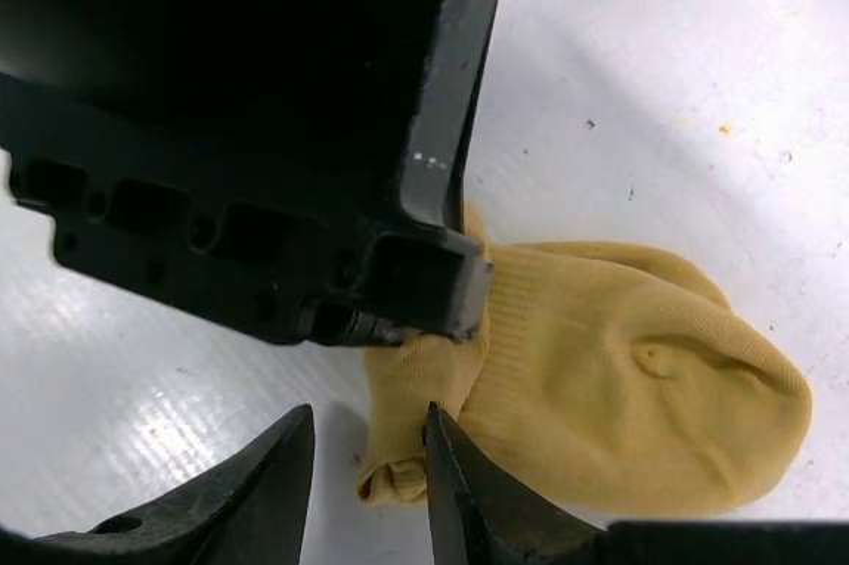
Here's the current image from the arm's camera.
To line up with the tan-yellow sock located at (614, 384), the gripper must shift right.
